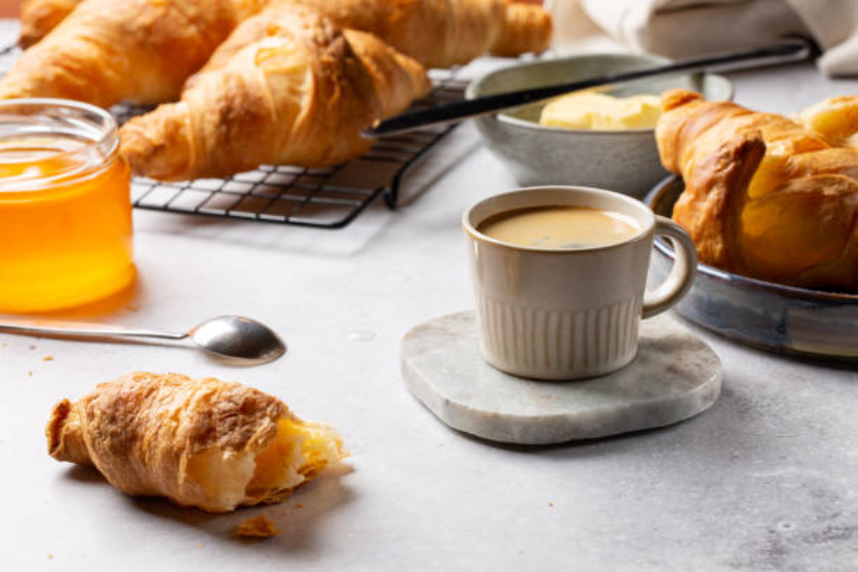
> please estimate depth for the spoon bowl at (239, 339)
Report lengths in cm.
63.4
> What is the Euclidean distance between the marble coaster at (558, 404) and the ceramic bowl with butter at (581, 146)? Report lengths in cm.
20.9
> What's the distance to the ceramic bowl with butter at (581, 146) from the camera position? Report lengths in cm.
75.0
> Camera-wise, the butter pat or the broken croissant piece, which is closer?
broken croissant piece
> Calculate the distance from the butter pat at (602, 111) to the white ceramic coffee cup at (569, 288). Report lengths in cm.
21.6
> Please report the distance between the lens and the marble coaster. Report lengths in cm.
57.3
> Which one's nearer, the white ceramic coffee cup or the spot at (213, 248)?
white ceramic coffee cup
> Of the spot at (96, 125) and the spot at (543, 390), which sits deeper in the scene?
spot at (96, 125)
